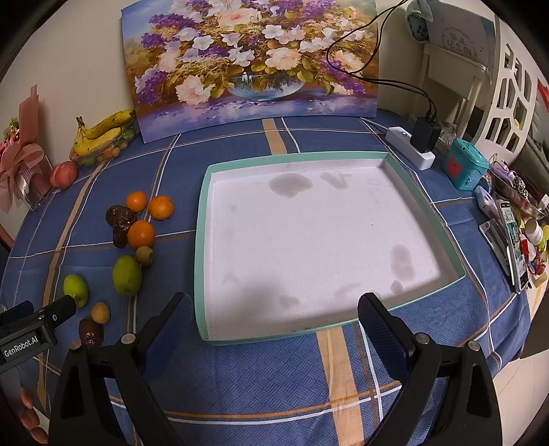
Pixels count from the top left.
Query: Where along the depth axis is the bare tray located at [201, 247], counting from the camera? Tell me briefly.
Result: Maybe 21.3 centimeters.
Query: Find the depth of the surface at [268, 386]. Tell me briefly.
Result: Depth: 15.5 centimeters.
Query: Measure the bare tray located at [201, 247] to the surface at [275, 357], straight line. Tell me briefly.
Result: About 13.3 centimeters apart.
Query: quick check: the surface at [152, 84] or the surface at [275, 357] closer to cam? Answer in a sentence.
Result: The closer one is the surface at [275, 357].
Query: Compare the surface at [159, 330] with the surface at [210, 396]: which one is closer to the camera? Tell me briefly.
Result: The surface at [159, 330].
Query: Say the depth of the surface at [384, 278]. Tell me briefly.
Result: 20.8 centimeters or so.
